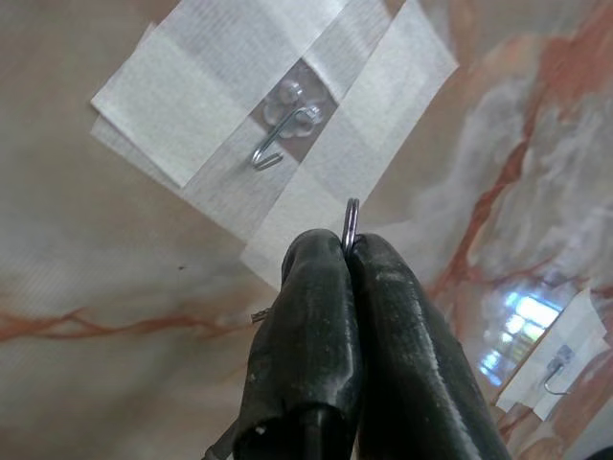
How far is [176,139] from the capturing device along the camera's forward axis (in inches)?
4.55

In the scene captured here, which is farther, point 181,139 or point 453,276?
point 453,276

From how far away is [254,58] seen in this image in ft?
0.387

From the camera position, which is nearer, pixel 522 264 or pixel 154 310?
pixel 154 310

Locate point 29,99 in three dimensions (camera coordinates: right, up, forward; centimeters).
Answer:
(-7.0, 3.2, 9.7)

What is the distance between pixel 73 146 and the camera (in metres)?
0.104

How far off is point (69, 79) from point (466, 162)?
6.02 inches

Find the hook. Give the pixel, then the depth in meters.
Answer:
[260,154], 0.129 meters

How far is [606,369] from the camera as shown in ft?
1.167

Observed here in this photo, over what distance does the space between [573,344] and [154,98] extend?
0.341m

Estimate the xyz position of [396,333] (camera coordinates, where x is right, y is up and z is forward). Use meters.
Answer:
(0.014, -0.017, 0.060)

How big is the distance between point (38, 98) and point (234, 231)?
0.066 meters

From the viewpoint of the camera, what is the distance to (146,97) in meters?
0.108

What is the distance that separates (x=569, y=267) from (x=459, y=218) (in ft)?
0.406

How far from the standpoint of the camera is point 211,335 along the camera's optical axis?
0.145 m

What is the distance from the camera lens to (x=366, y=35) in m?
0.131

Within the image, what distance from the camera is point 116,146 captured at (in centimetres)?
10.9

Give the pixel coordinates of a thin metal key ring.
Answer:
(351, 223)
